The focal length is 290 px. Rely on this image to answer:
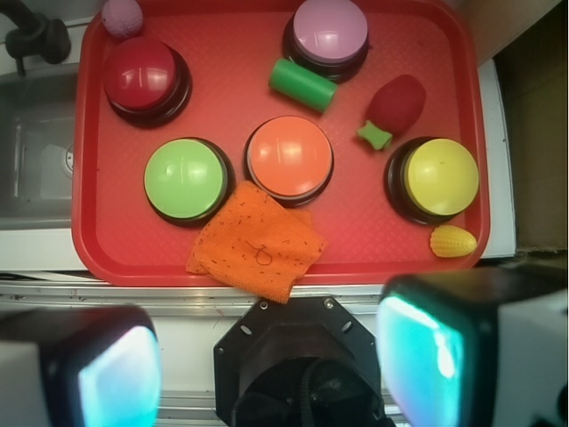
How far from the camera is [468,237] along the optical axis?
0.274m

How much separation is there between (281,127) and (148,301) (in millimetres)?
213

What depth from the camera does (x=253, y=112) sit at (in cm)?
29.7

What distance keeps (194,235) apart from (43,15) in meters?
0.294

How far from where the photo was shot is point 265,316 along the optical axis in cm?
27.6

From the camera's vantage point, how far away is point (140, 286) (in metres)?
0.285

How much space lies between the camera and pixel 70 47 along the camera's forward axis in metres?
0.305

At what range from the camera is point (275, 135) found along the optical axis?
0.885 feet

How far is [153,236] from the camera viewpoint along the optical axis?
292 mm

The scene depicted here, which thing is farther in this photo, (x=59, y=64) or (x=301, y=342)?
(x=59, y=64)

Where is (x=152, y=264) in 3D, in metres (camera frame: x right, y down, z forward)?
(-0.118, 0.047, 0.291)

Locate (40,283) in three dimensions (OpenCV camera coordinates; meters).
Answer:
(-0.244, 0.069, 0.293)

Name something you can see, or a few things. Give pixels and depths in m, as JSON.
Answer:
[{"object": "pink ball", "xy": [121, 15], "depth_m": 0.277}, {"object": "red button", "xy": [140, 74], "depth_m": 0.269}, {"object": "red tray", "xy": [232, 88], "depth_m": 0.298}, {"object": "pink button", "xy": [329, 28], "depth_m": 0.265}, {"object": "green cylinder", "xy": [303, 84], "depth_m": 0.273}, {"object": "orange button", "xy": [290, 156], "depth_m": 0.269}]

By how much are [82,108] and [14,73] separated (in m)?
0.120

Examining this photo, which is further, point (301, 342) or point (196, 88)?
point (196, 88)

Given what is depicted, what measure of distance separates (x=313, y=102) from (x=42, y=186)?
0.297m

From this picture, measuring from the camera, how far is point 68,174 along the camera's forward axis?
0.986 feet
